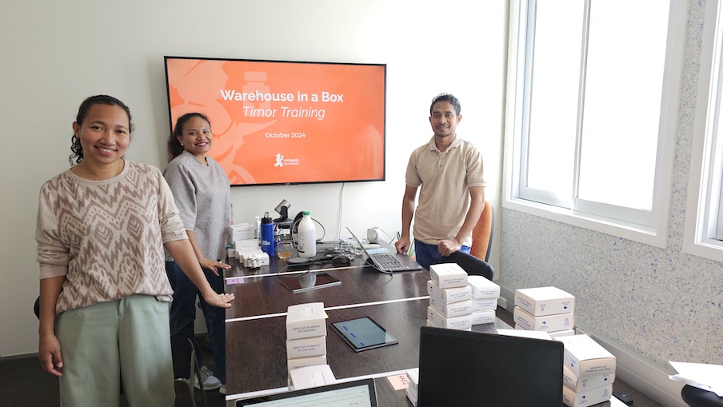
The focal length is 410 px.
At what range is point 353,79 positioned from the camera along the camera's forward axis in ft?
10.7

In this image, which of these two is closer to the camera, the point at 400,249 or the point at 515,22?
the point at 400,249

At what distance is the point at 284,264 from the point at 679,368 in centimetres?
188

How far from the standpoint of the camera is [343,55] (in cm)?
328

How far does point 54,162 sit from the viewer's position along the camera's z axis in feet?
9.42

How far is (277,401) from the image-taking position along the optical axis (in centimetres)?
86

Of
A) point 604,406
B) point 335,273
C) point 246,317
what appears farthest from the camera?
point 335,273

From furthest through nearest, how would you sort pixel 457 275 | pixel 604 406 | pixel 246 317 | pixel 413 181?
pixel 413 181 → pixel 246 317 → pixel 457 275 → pixel 604 406

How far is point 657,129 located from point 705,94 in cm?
39

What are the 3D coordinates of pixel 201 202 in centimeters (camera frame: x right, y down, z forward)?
(-91, 0, 232)

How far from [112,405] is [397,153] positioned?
2610 mm

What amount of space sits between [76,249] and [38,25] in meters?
2.19

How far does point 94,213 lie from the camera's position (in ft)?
4.71

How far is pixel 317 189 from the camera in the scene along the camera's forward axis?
11.1ft

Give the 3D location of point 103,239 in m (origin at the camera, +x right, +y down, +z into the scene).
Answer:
(-0.91, 0.13, 1.44)

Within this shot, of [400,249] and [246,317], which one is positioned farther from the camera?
[400,249]

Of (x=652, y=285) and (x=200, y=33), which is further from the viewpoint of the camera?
(x=200, y=33)

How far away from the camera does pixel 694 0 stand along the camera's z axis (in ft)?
7.01

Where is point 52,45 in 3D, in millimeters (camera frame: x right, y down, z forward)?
(-2103, -1077, 2775)

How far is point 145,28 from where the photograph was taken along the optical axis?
9.53ft

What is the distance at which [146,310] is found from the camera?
1.50 metres

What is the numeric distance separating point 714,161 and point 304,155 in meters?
2.56

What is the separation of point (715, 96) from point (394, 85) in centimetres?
207
